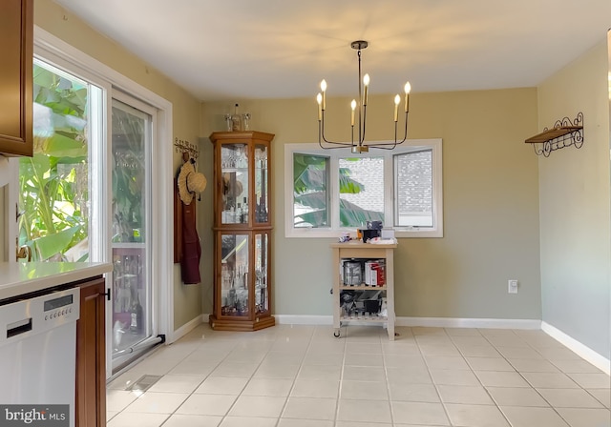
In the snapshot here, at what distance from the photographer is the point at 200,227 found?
4320 millimetres

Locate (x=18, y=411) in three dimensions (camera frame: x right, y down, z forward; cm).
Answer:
(-91, 63, 132)

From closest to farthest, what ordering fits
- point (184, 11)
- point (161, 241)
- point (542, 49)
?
point (184, 11)
point (542, 49)
point (161, 241)

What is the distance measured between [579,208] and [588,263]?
44 cm

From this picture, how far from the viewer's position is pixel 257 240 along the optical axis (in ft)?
13.7

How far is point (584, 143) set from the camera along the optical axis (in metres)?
3.16

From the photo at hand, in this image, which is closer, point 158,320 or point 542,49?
point 542,49

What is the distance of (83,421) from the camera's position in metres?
1.60

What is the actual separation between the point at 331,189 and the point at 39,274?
3.21 meters

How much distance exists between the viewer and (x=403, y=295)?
4172 millimetres

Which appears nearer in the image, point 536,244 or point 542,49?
point 542,49

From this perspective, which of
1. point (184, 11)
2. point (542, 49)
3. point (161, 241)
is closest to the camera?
point (184, 11)

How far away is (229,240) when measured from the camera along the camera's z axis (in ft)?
13.8

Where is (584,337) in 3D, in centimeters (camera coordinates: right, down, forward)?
(215, 96, 321)

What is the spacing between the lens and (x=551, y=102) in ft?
12.2

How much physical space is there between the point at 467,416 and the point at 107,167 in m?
2.68

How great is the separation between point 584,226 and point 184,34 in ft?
10.6

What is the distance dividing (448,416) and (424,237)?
2.09m

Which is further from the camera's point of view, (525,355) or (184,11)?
(525,355)

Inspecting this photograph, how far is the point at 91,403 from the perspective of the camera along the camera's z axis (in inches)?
65.0

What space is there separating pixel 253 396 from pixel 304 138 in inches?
102

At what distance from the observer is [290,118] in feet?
14.2

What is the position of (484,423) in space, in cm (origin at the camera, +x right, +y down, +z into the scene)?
(94, 111, 219)
